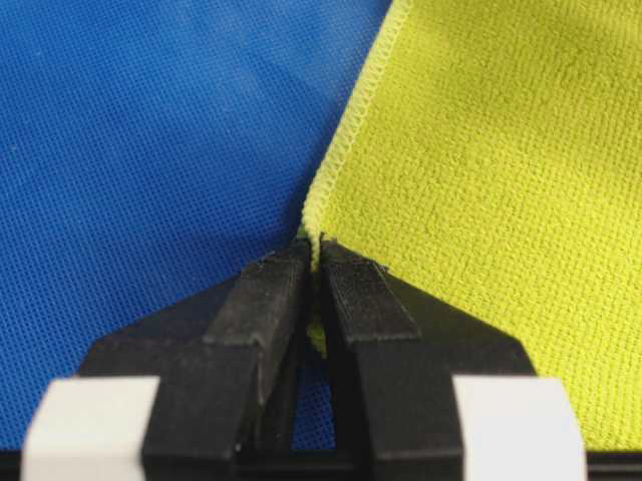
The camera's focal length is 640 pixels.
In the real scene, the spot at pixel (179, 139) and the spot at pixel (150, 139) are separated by 0.3 in, point to point.
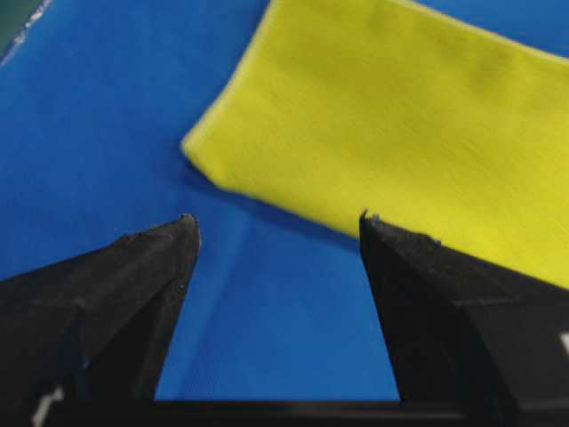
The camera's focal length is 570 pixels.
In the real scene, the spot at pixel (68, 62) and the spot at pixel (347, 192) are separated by 6.3 in, point to point.
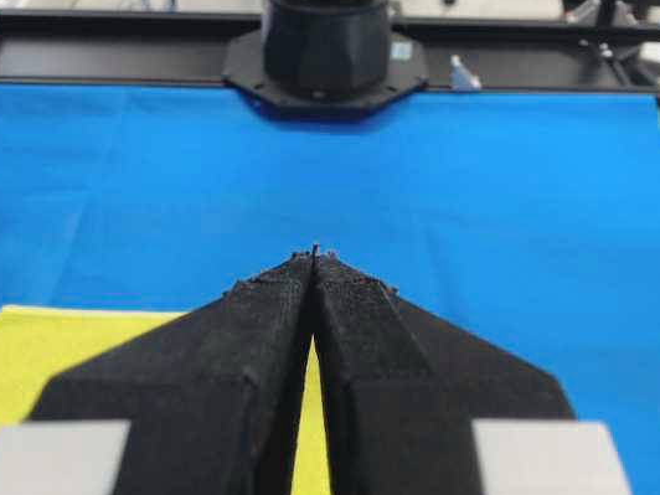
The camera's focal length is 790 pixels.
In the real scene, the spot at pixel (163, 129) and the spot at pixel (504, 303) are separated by 13.2 in, point to point.
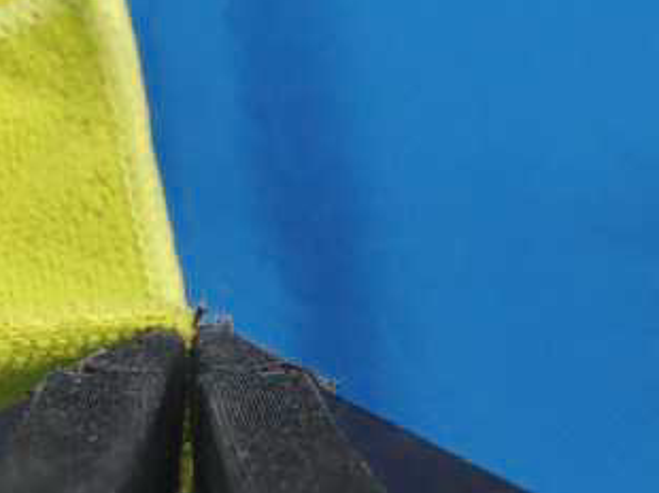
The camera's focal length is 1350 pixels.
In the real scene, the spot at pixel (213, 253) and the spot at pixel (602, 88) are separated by 2.3 in, point to point.
